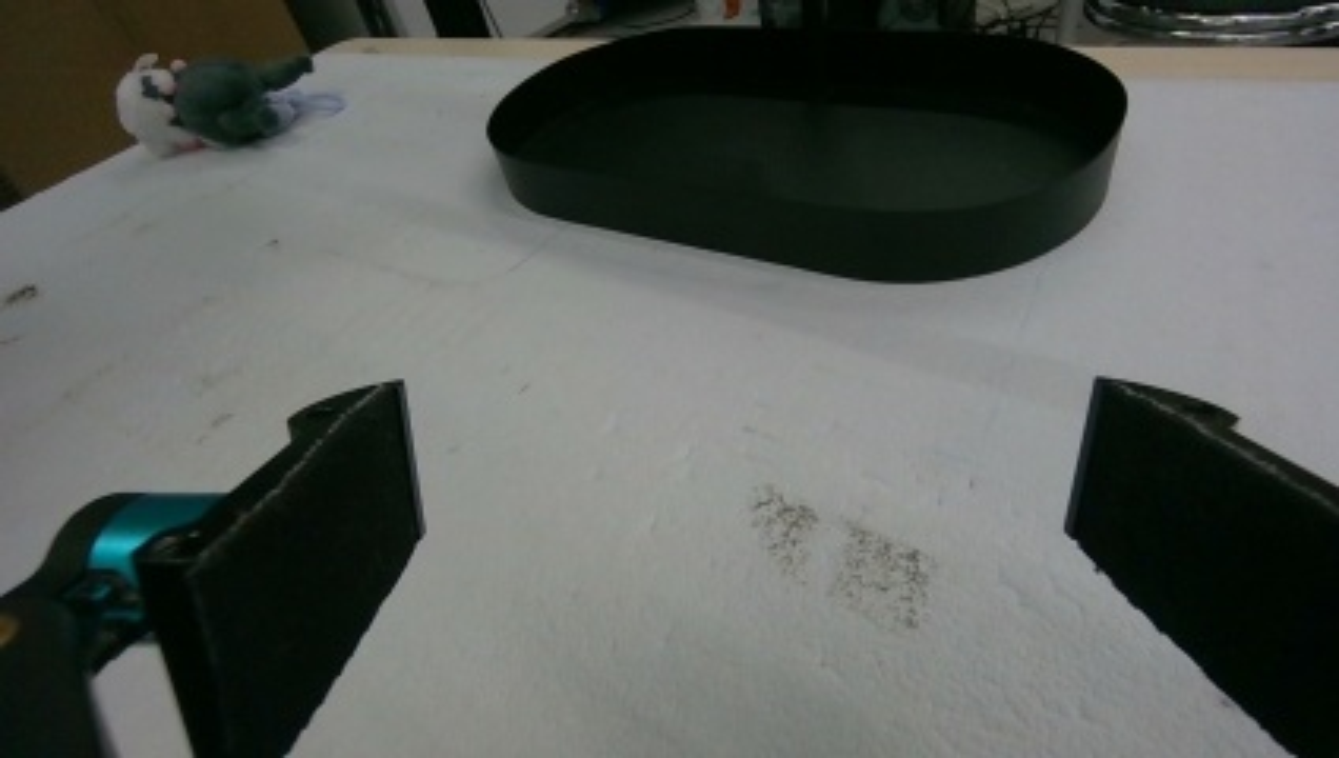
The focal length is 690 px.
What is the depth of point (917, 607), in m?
0.162
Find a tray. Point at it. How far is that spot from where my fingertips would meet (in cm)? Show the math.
Where the fingertips would meet: pixel (722, 418), depth ≈ 11.2 cm
Tray: pixel (879, 156), depth ≈ 31.3 cm
Forward = object depth − fingertip depth = 31.3 − 11.2 = 20.1 cm
Right of the fingertips ≈ 8.7 cm
Down from the fingertips ≈ -10.8 cm
Straight-line distance = √(forward² + right² + down²) = √(20.1² + 8.7² + (-10.8)²) = 24.4 cm
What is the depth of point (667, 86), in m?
0.411
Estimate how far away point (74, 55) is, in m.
1.051
